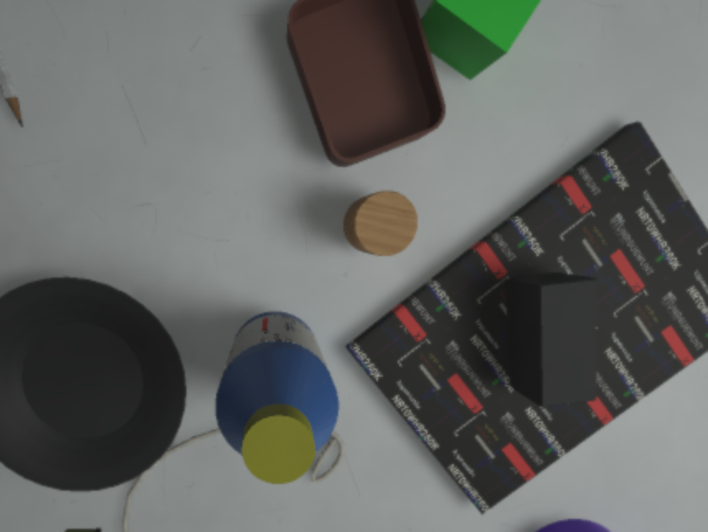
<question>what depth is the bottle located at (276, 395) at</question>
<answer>Approximately 19.8 cm.</answer>
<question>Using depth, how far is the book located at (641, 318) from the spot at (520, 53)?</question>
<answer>Close to 20.0 cm.</answer>
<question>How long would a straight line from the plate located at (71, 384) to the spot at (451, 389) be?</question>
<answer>Looks like 27.2 cm.</answer>
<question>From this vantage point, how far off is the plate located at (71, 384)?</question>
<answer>Approximately 29.7 cm.</answer>
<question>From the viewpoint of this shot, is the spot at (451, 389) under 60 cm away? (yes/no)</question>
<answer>yes</answer>
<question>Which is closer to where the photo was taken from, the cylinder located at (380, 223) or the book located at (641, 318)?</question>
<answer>Closer: the cylinder</answer>
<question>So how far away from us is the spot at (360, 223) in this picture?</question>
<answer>Depth: 28.6 cm.</answer>
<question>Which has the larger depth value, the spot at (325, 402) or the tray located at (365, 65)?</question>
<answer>The farther one is the tray located at (365, 65).</answer>
